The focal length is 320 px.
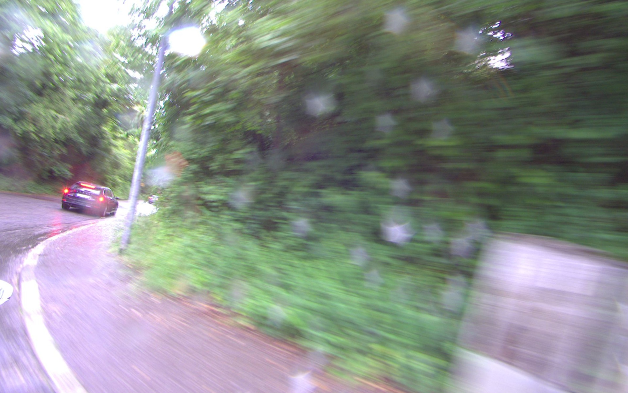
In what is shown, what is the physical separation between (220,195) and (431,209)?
3907mm

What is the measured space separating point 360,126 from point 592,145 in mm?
2828

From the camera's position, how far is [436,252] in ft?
11.3

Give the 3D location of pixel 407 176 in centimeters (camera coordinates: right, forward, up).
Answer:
(112, 394, 35)

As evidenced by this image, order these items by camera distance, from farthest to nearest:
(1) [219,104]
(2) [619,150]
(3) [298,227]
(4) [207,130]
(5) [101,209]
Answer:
1. (5) [101,209]
2. (4) [207,130]
3. (1) [219,104]
4. (3) [298,227]
5. (2) [619,150]

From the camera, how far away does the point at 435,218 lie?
10.9ft

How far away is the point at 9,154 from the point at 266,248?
19.8 metres

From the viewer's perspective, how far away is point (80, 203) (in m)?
14.8

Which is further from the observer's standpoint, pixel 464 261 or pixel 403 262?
pixel 403 262

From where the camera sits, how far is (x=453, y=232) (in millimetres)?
3406

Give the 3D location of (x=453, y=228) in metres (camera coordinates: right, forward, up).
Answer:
(1.49, 3.47, -0.24)

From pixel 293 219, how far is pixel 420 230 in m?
1.79

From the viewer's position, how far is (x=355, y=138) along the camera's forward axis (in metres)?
4.74

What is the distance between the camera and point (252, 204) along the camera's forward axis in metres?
5.23

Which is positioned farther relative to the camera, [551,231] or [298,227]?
[298,227]

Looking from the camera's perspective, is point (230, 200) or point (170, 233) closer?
point (230, 200)

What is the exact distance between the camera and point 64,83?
18201mm

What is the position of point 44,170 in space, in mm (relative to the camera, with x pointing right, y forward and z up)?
(-18364, 21891, 2288)

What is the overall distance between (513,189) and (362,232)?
6.27ft

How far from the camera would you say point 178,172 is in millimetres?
6894

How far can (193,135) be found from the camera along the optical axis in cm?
693

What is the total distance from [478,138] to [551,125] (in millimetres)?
735

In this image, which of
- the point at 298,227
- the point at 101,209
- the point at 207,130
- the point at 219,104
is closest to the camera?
the point at 298,227
